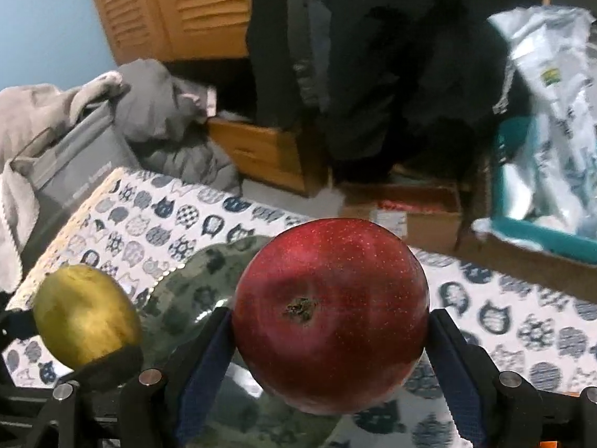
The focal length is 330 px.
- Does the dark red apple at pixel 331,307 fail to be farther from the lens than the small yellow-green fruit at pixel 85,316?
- yes
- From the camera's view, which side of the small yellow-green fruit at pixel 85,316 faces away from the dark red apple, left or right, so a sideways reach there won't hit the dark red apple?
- left
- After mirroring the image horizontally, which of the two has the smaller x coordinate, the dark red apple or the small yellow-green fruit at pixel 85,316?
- the dark red apple
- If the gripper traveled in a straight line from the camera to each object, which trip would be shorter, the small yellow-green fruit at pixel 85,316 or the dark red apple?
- the dark red apple
